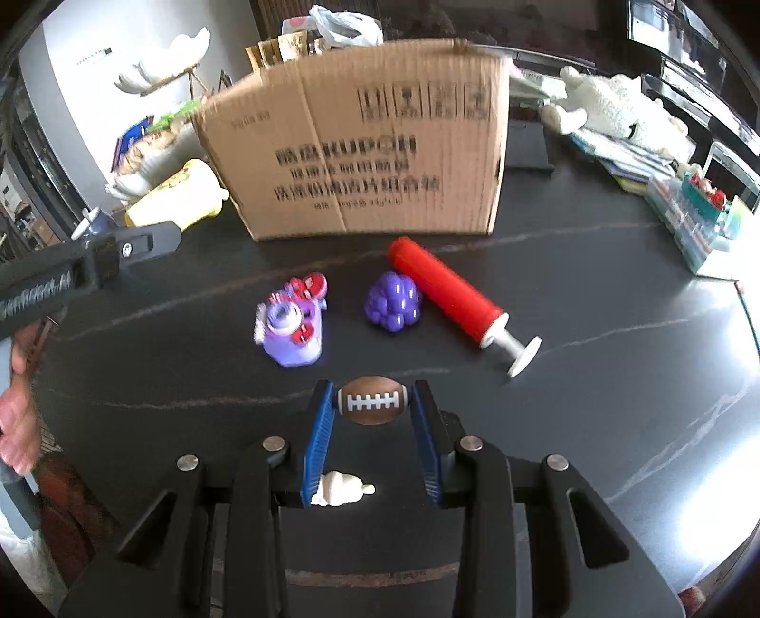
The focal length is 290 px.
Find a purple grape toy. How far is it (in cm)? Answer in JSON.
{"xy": [394, 301], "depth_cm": 18.5}
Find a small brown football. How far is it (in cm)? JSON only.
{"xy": [373, 400], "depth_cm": 11.0}
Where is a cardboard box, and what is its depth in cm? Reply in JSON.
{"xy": [392, 136], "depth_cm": 17.0}
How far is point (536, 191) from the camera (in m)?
0.263
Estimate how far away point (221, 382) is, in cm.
19.7
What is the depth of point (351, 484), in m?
0.135
